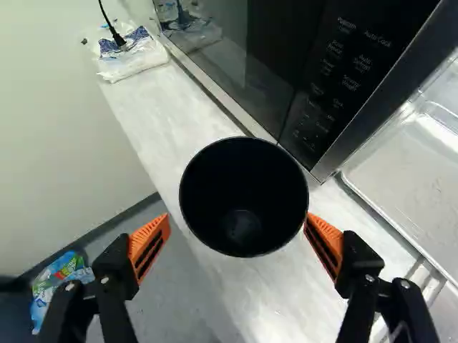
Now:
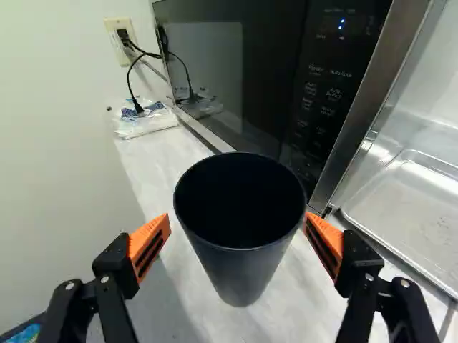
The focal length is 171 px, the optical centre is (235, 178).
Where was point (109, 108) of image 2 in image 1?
[84, 41]
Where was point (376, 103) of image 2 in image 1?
[410, 88]
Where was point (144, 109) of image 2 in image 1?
[126, 39]
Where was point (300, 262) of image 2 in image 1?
hidden
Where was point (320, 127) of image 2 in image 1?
[337, 100]
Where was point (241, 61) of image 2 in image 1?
out of view
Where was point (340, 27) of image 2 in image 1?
out of view
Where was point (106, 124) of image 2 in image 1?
[84, 61]
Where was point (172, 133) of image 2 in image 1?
[163, 74]
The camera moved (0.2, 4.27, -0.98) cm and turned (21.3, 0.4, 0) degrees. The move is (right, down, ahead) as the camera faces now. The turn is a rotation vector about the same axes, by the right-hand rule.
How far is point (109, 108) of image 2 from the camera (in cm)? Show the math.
In image 1: (84, 41)
Lens distortion: too large to triangulate
Depth ≈ 54.6 cm
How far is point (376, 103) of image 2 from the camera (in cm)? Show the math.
In image 1: (410, 88)
Lens distortion: too large to triangulate
Depth ≈ 13.0 cm
